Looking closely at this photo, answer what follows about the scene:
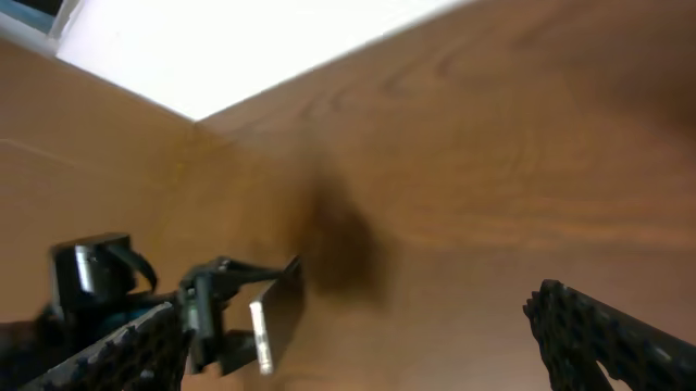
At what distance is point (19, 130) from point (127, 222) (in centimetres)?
29.2

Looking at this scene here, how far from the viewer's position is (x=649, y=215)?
28.5 centimetres

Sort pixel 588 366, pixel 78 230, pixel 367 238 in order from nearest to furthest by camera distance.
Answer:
1. pixel 588 366
2. pixel 367 238
3. pixel 78 230

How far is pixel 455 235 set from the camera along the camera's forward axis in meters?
0.393

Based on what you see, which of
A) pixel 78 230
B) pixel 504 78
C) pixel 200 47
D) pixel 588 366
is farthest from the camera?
pixel 78 230

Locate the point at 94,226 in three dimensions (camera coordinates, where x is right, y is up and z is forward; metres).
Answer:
(-0.607, -0.079, 0.846)

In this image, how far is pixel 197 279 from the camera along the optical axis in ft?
1.135

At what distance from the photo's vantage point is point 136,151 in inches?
36.15

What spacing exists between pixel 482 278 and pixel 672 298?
14.3 centimetres

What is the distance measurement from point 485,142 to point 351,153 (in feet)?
0.681

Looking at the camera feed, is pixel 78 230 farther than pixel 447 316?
Yes

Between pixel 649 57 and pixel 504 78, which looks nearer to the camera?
pixel 649 57

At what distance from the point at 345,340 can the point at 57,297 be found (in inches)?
12.24

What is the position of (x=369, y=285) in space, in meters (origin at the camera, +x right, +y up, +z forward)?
(0.031, -0.117, 0.453)

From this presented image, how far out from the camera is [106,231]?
34.02 inches

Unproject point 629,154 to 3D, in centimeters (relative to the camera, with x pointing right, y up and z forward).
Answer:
(25.0, 3.4, 30.7)

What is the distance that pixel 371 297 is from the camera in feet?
1.462

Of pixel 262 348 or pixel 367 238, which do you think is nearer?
pixel 262 348

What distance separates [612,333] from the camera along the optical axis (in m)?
0.068

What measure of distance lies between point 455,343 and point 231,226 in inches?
20.39

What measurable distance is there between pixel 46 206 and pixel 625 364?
3.328ft

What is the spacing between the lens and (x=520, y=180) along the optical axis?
36.3 cm

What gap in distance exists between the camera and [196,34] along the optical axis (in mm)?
670
